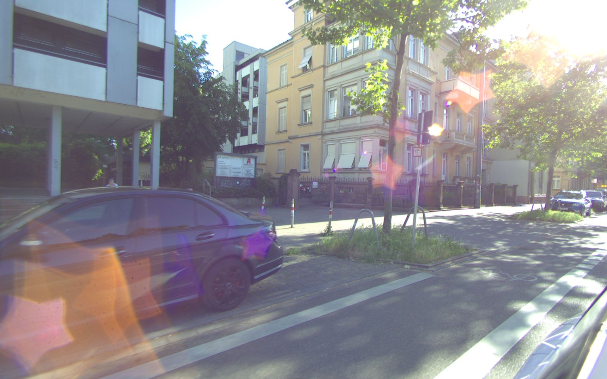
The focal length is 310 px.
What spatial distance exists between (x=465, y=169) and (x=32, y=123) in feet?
113

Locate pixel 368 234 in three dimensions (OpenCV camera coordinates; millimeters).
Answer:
(1653, 1115, 7498)

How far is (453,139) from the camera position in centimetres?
2670

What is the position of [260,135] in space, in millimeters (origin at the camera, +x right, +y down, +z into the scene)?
(-5909, -7406, 47821)

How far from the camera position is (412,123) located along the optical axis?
904 inches

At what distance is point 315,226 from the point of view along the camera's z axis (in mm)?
10657

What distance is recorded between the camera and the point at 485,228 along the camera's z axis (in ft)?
38.2

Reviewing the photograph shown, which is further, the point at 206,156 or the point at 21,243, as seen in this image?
the point at 206,156

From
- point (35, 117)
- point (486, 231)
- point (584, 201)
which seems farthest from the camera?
point (584, 201)

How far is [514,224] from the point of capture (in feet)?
43.2

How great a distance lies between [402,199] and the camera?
60.7 feet

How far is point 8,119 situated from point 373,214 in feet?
70.3

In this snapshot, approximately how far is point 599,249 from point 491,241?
247 centimetres

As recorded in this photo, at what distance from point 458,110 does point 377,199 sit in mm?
16233

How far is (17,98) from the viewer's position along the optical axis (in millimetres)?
12393

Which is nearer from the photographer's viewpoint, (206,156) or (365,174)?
(365,174)

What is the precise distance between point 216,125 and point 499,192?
25.6 m

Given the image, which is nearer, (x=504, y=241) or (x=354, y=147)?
(x=504, y=241)

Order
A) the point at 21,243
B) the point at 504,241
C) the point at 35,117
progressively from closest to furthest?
the point at 21,243, the point at 504,241, the point at 35,117

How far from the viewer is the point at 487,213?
1727cm

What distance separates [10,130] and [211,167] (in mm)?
43181

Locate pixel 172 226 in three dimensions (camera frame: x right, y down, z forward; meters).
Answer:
(-1.42, 0.44, 3.51)

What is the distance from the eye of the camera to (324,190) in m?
21.9
